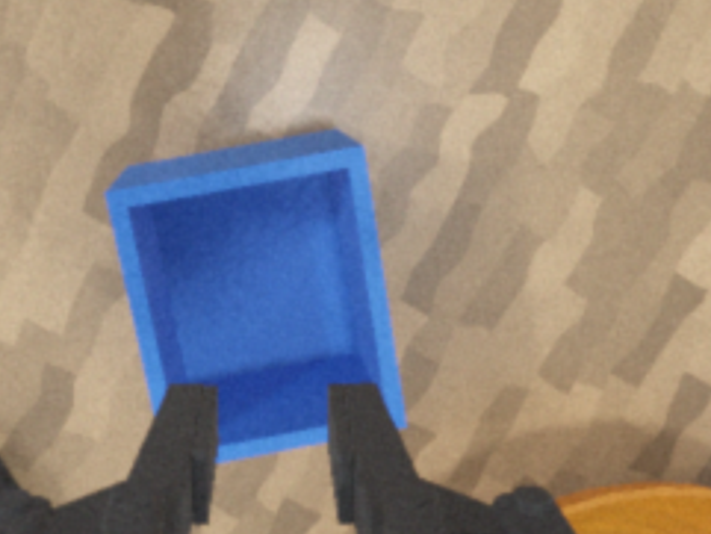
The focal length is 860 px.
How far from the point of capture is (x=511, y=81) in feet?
1.036

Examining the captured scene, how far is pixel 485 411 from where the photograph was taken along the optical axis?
0.346 metres

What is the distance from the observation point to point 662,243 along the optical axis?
34.0cm

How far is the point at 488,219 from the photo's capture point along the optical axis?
1.074 feet

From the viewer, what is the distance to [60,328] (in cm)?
31.2

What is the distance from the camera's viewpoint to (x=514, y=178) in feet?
1.066

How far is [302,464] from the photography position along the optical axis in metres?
0.340

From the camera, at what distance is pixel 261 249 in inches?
12.35

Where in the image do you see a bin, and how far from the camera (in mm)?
(258, 284), 317 mm
